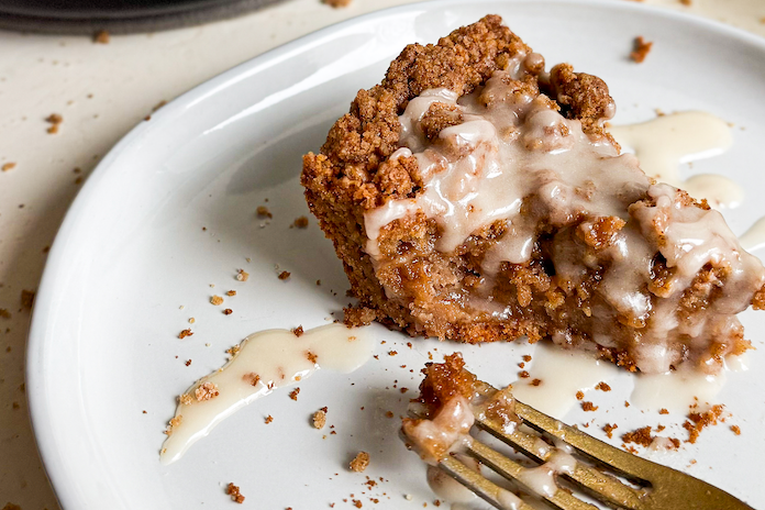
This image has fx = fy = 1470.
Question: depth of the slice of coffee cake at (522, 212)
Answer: 30.6 cm

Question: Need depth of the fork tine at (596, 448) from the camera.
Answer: 28.2 cm

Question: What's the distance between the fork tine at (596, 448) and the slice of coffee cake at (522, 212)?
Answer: 5.1 cm

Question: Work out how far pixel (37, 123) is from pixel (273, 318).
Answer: 9.3 cm

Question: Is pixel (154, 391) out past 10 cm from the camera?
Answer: Yes

